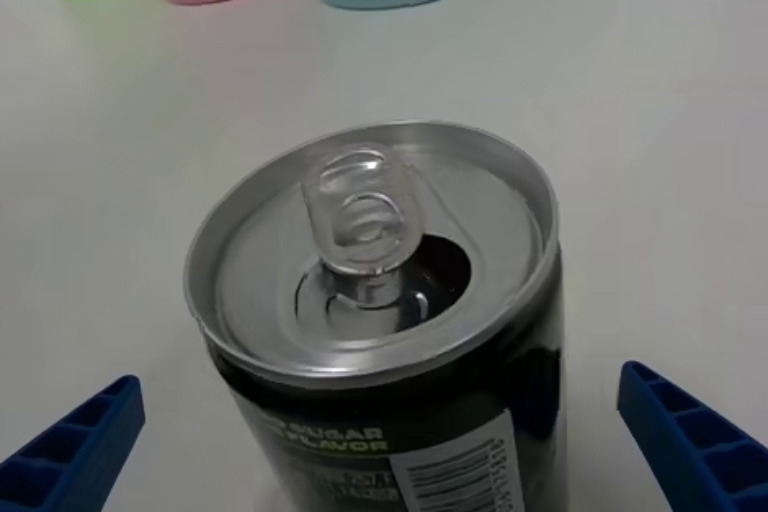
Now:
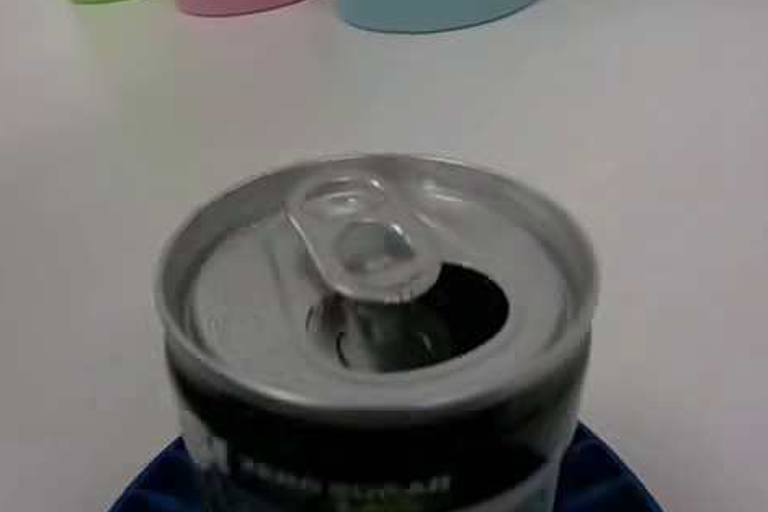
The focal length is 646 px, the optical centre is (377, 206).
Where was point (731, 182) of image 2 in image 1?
[667, 124]
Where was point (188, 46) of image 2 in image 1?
[177, 34]
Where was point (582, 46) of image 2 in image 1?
[542, 12]
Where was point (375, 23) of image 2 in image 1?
[350, 2]
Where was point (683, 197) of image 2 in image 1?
[624, 140]
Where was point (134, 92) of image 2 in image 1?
[129, 79]
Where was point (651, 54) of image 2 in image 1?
[604, 16]
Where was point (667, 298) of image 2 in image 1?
[605, 225]
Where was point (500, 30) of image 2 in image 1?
[467, 1]
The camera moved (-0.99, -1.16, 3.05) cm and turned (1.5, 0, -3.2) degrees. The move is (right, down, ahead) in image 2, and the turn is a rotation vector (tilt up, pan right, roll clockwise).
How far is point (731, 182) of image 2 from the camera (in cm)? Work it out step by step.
Same point in image 1: (667, 124)
Lens distortion: small
Corrected for the turn = (667, 124) rotated by (-1.5, 0, 3.2) degrees = (670, 157)
Shift in x = 670 - 731 = -61 px
Pixels from centre = 670 - 377 = 293 px
Depth = (focal length * move right - pixels from centre * move ahead) / shift = (646 * (-0.99) - 293 * 3.05) / (-61) = (-639.54 - 893.65) / (-61) = -1533.19 / (-61) = 25.1 cm
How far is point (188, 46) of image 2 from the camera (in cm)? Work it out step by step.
Same point in image 1: (177, 34)
Lens distortion: small
Corrected for the turn = (177, 34) rotated by (-1.5, 0, 3.2) degrees = (188, 41)
Shift in y = 41 - 46 = -5 px, too small to triangulate
Depth ≈ 45.9 cm
